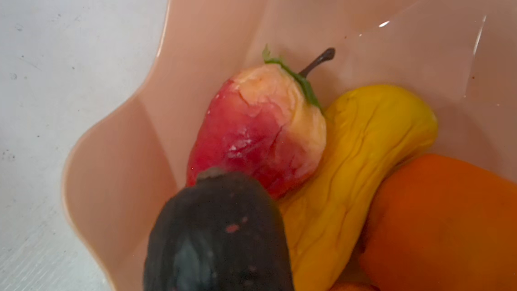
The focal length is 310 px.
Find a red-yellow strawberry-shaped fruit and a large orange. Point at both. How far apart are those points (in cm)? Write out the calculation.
Red-yellow strawberry-shaped fruit: at (261, 132), depth: about 12.4 cm
Large orange: at (460, 246), depth: about 11.5 cm
Difference across the image: about 8.4 cm
Depth difference = 12.4 - 11.5 = 0.9 cm
Straight-line distance = sqrt(difference across the image^2 + depth difference^2) = sqrt(8.4^2 + 0.9^2) = 8.4 cm
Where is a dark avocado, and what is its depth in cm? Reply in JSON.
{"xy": [213, 255], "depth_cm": 7.1}
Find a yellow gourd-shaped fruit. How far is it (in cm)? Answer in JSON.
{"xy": [356, 171], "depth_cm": 13.7}
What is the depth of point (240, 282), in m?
0.070
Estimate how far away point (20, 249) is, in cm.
17.2
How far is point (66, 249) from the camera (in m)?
0.173
